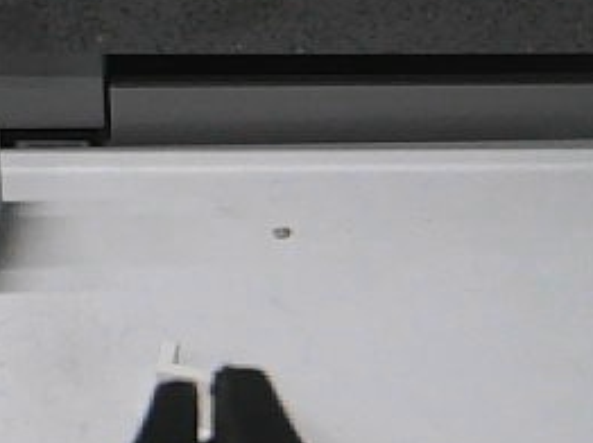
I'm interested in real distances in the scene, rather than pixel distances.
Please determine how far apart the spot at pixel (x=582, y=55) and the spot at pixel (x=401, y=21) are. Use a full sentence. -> The distance of the spot at pixel (x=582, y=55) from the spot at pixel (x=401, y=21) is about 11 centimetres.
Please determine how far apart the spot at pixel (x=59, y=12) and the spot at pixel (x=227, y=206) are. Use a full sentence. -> The distance of the spot at pixel (x=59, y=12) from the spot at pixel (x=227, y=206) is about 12 centimetres.
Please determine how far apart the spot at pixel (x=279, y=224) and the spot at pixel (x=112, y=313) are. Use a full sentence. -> The distance of the spot at pixel (x=279, y=224) from the spot at pixel (x=112, y=313) is about 10 centimetres.
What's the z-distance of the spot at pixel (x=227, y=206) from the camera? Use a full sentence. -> From where the picture was taken, the spot at pixel (x=227, y=206) is about 53 centimetres away.
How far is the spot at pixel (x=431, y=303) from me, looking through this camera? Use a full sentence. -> The picture puts the spot at pixel (x=431, y=303) at a depth of 47 centimetres.
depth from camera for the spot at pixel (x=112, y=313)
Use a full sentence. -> The estimated depth of the spot at pixel (x=112, y=313) from the camera is 45 centimetres.
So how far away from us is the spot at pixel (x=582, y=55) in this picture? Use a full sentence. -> The camera is separated from the spot at pixel (x=582, y=55) by 60 centimetres.
